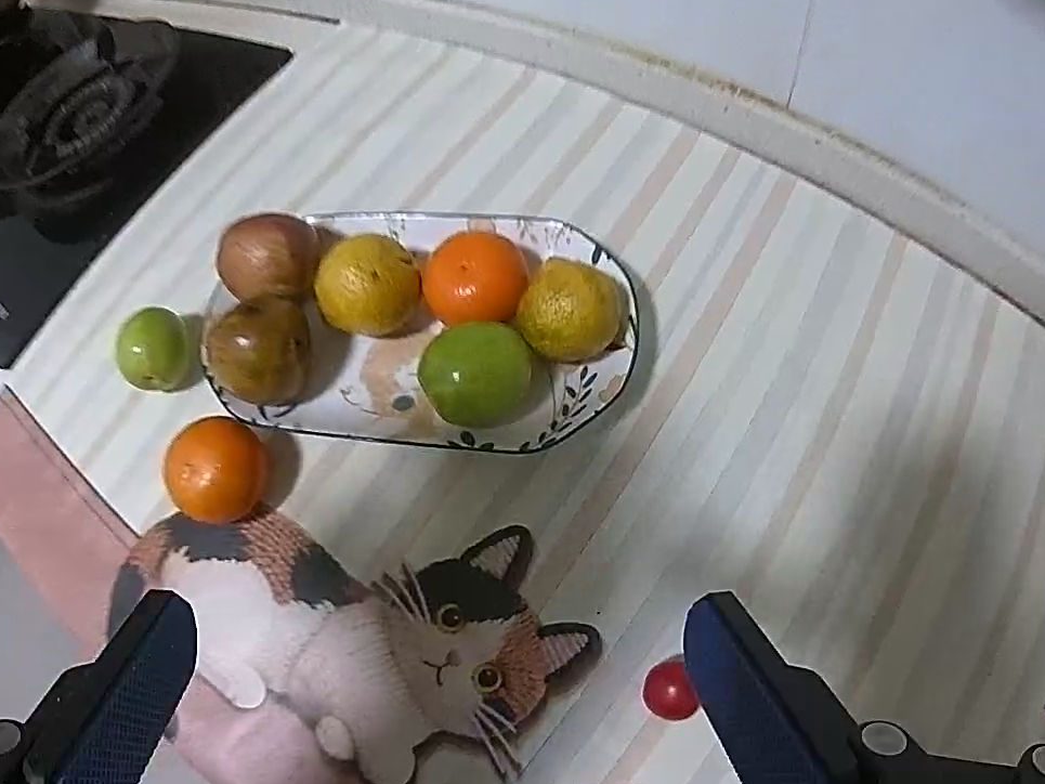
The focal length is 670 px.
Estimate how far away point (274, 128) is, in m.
0.53
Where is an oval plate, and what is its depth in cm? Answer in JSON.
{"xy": [610, 391], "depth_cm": 35.5}
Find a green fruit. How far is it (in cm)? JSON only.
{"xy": [155, 350], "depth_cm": 40.9}
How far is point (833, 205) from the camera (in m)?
0.40
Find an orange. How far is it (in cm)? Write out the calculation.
Position in the image: (214, 469)
Edge pixels: (217, 416), (217, 524)
Size in pixels = 524 - 416 = 108 px
Actual size ≈ 6.2 cm
Distance = focal length * actual size / size in pixels = 670 * 6.2 / 108 = 38.5 cm
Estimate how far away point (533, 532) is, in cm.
36.2
